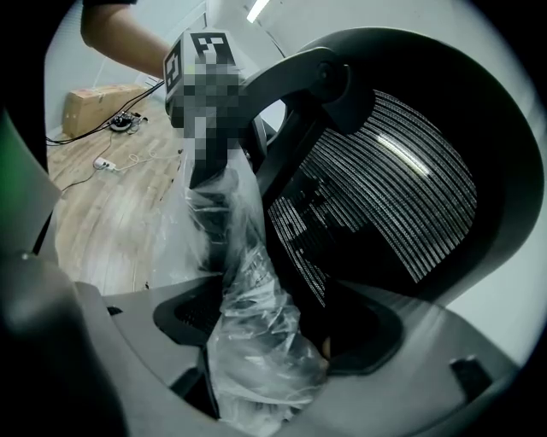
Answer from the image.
Input: What distance separates the spot at pixel <175, 159> from the camera?
Output: approximately 5.3 ft
Input: Distance of the spot at pixel <160, 154> from the lens?
Output: approximately 4.6 ft
Input: Say how far the spot at pixel <160, 154> is from the spot at pixel <175, 159>.
Output: approximately 0.8 ft
